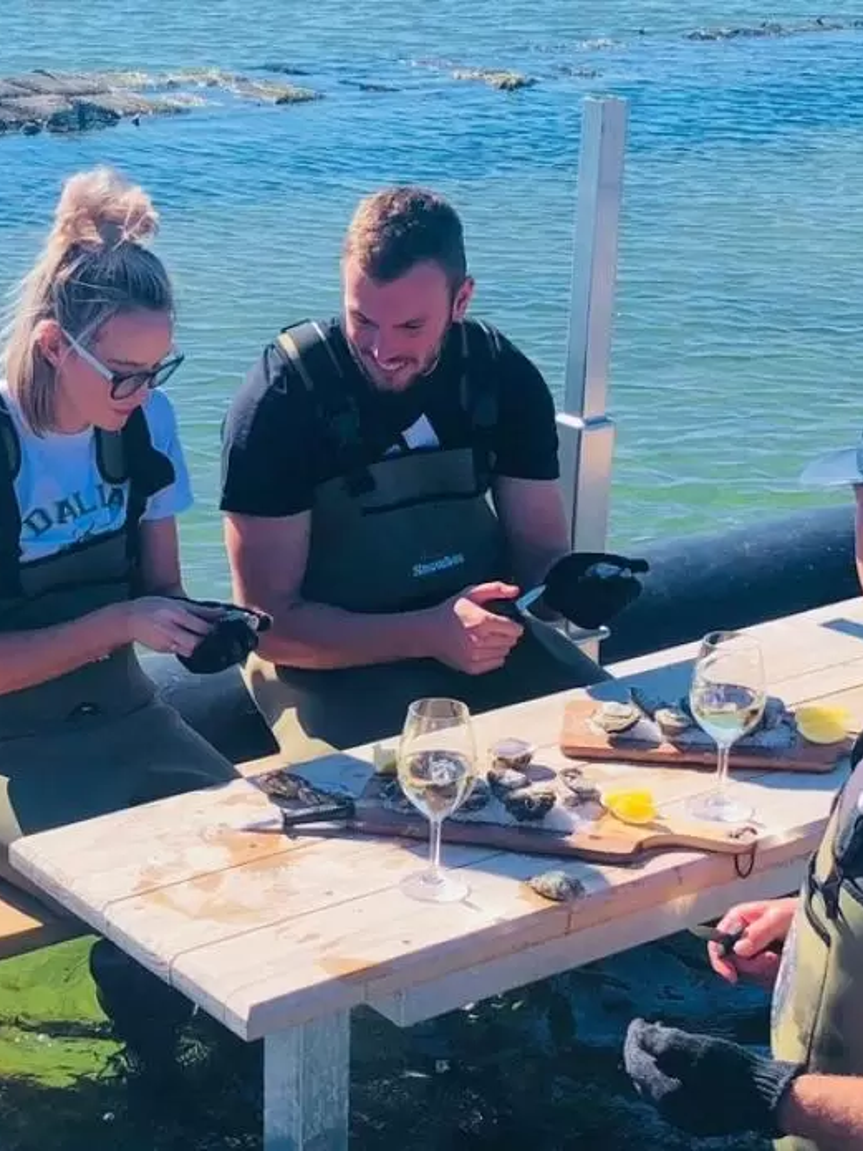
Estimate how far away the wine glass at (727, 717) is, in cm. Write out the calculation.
Edge pixels: (735, 633), (711, 820)
True size ~ 33.8 cm
Size in pixels = sqrt((735 - 711)**2 + (820 - 633)**2) = 189 px
Focal length ~ 2040 px
Depth = focal length * true size / size in pixels = 2040 * 33.8 / 189 = 364.8 cm
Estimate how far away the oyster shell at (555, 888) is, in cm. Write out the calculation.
Edge pixels: (527, 885), (584, 885)
True size ~ 9.6 cm
Size in pixels = 584 - 527 = 57 px
Depth = focal length * true size / size in pixels = 2040 * 9.6 / 57 = 343.6 cm
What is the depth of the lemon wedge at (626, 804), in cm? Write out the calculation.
Edge pixels: (602, 805), (657, 805)
True size ~ 9.9 cm
Size in pixels = 657 - 602 = 55 px
Depth = focal length * true size / size in pixels = 2040 * 9.9 / 55 = 367.2 cm
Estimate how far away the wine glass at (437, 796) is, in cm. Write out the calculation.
Edge pixels: (436, 698), (436, 902)
True size ~ 32.8 cm
Size in pixels = 902 - 698 = 204 px
Depth = focal length * true size / size in pixels = 2040 * 32.8 / 204 = 328.0 cm
